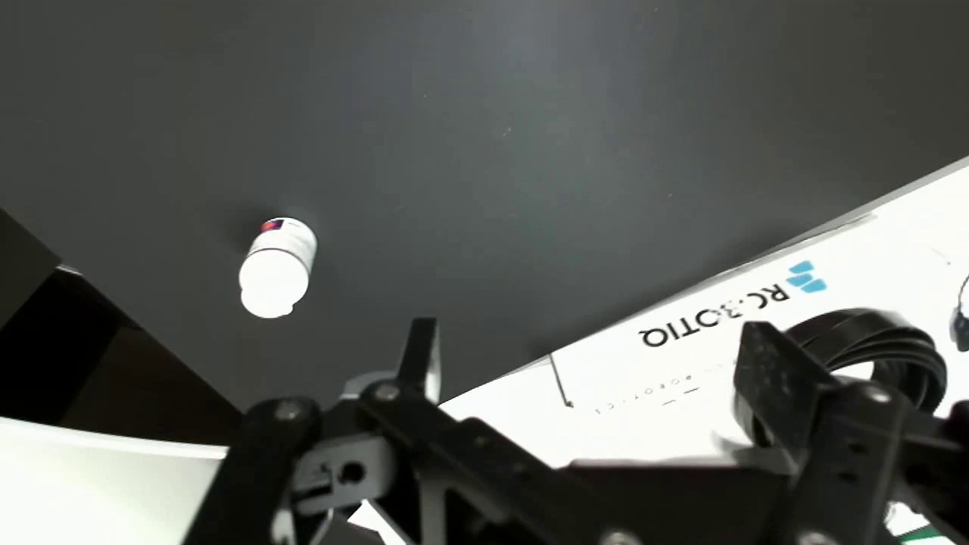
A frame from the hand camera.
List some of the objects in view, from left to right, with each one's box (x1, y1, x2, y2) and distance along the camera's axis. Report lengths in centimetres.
1. white bottle: [239, 217, 317, 319]; 47.2 cm
2. white cardboard box: [442, 159, 969, 466]; 60.6 cm

